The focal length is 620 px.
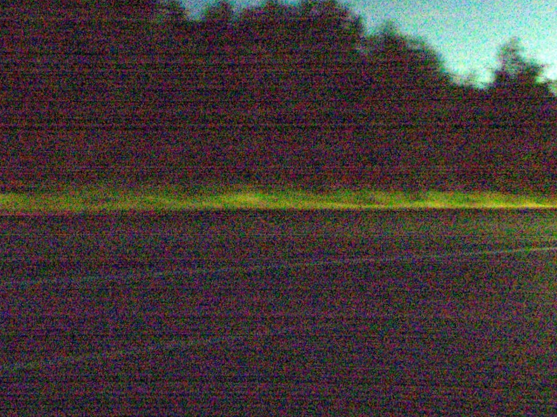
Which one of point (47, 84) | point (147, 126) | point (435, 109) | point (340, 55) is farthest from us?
point (435, 109)

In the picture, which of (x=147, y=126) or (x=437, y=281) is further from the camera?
(x=147, y=126)

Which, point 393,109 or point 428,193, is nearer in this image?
point 393,109

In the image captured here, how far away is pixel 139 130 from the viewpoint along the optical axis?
35690 millimetres

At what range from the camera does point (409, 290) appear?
9277mm

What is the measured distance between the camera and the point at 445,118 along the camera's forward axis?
168 ft

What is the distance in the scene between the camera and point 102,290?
315 inches

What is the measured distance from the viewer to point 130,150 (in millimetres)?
36516

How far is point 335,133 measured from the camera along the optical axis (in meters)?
46.8

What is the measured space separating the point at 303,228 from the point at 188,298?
5.87 metres

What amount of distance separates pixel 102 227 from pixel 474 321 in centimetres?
594

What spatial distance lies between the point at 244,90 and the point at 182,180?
21.2 feet

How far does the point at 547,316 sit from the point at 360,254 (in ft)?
18.7

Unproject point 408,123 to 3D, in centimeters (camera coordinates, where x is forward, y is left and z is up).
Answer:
(5664, -1087, 707)

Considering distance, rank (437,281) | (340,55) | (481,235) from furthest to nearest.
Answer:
(340,55) > (481,235) > (437,281)

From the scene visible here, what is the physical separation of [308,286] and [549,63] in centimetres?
5762

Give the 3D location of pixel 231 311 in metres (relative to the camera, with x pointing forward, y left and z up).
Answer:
(7.15, 0.55, -1.12)

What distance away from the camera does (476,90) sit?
204 ft

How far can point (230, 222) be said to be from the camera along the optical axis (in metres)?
12.2

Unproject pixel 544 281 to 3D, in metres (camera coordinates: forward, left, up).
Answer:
(10.82, -4.09, -1.10)

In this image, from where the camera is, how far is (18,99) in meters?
30.5

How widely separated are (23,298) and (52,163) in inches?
1128

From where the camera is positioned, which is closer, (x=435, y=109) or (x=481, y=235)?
(x=481, y=235)
